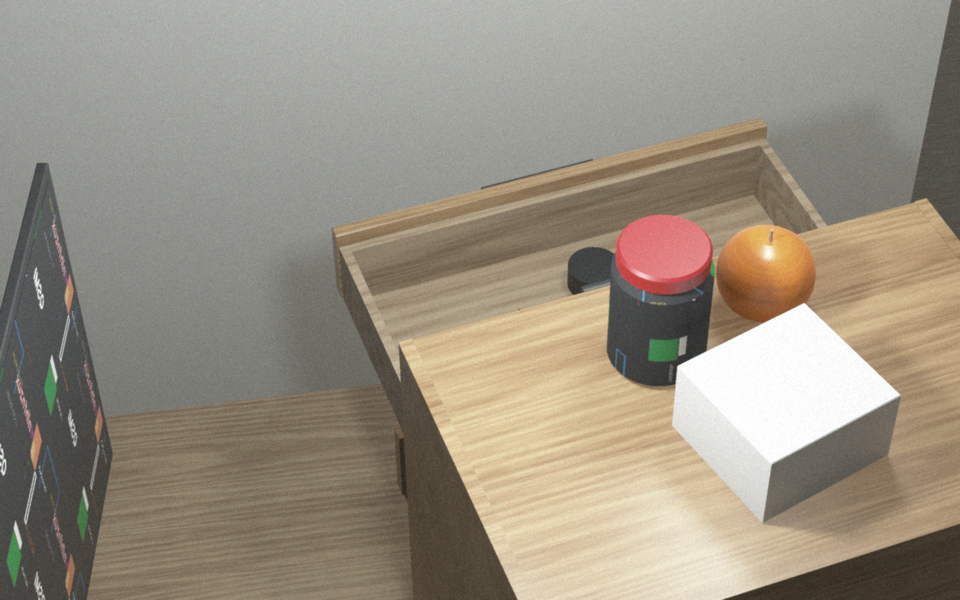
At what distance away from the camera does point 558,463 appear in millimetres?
1295

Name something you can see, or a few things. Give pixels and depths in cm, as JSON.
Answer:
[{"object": "jar", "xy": [659, 298], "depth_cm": 127.6}]

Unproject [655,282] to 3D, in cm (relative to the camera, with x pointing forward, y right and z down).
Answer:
(126.6, 11.3, -1.1)

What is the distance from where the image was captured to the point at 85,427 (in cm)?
149.2

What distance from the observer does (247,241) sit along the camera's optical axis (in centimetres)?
207.5

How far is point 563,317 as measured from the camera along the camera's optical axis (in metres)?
1.39

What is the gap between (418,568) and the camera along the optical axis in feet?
5.01

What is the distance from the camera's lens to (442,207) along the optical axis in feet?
5.28

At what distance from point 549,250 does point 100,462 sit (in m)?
0.41

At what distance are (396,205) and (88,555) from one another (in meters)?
0.67

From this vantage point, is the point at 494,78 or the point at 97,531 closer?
the point at 97,531

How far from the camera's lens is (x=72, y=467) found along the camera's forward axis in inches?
57.04

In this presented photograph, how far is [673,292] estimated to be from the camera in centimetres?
127.2

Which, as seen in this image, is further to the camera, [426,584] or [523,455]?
[426,584]

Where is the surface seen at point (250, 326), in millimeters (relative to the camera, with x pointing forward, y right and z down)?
(2166, -253, 29)

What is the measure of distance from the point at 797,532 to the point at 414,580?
1.330 feet

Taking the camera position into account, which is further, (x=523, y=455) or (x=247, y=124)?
(x=247, y=124)

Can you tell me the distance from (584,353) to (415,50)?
64.5 cm
